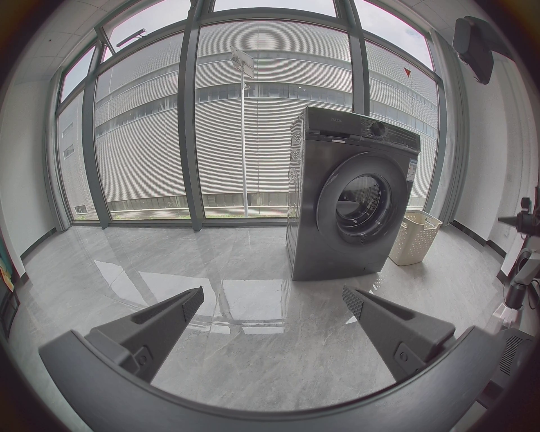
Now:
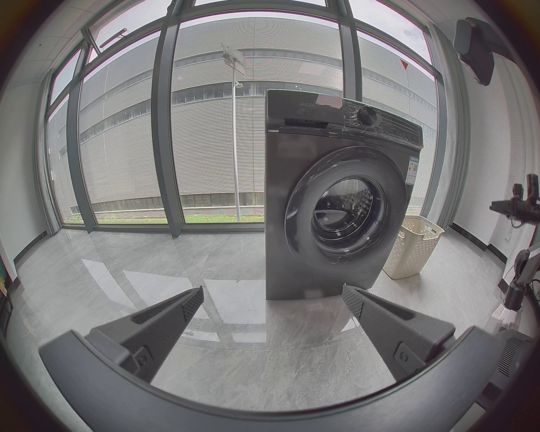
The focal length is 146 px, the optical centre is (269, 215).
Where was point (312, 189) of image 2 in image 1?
[335, 185]
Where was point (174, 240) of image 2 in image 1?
[196, 233]
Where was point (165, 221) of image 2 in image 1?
[187, 216]
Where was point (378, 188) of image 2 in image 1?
[385, 183]
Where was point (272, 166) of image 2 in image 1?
[309, 165]
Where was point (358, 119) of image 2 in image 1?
[371, 131]
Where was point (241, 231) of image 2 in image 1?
[259, 225]
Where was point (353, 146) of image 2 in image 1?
[367, 152]
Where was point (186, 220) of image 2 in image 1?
[207, 215]
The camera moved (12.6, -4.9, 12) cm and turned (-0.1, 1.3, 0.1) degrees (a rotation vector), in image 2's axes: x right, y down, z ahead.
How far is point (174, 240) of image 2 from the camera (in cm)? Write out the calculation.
Match in image 1: (196, 233)
Lens distortion: too large to triangulate
Estimated depth ≈ 113.7 cm
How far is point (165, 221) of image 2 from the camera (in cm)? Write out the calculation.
Match in image 1: (187, 216)
Lens distortion: too large to triangulate
Estimated depth ≈ 129.1 cm
